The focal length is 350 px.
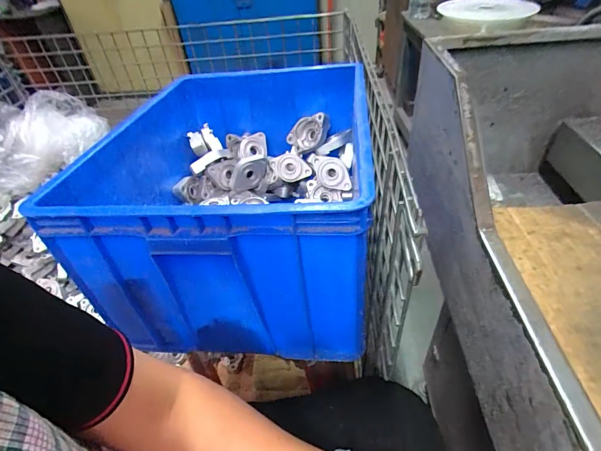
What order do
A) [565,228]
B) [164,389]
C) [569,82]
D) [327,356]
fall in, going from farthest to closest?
[569,82]
[327,356]
[565,228]
[164,389]

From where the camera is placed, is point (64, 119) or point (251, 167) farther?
point (64, 119)

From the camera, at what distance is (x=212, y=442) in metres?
0.339

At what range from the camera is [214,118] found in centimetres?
84.0

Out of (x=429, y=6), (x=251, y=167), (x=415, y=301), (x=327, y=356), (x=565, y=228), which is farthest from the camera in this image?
(x=429, y=6)

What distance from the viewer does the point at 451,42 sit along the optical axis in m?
0.532

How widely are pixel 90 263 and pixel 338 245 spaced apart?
1.050 feet

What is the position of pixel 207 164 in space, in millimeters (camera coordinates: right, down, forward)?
(-199, -131, 760)

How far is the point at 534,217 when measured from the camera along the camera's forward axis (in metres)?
0.409

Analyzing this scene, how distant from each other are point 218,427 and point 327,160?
565 millimetres

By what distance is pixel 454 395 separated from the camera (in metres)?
0.772

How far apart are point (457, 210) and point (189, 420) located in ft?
1.200

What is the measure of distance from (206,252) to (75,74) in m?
1.157

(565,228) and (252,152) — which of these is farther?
(252,152)

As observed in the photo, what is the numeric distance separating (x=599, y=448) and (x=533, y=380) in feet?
0.190

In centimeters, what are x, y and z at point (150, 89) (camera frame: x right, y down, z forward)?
(-50.5, -45.9, 119.3)

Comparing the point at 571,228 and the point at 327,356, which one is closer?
the point at 571,228

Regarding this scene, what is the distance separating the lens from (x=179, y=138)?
76.6 centimetres

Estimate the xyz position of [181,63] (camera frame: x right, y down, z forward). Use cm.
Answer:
(-40.5, -54.9, 120.1)

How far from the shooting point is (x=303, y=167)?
0.811 m

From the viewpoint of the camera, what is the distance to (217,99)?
842 millimetres

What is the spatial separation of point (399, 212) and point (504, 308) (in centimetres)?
13.6

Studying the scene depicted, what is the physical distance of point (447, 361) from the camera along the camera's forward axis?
32.27 inches
